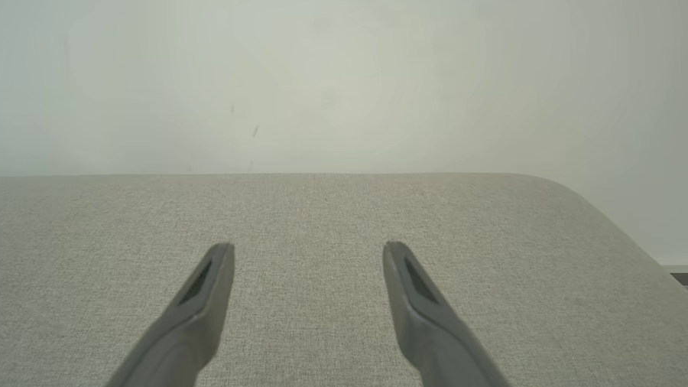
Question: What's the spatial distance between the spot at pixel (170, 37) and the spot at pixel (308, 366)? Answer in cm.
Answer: 47.8 cm

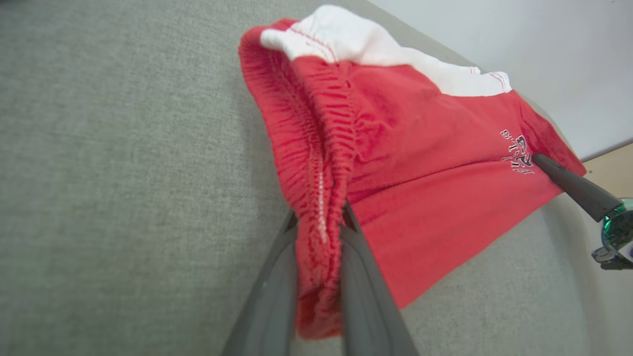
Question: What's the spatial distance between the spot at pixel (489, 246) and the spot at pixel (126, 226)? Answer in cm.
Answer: 19.2 cm

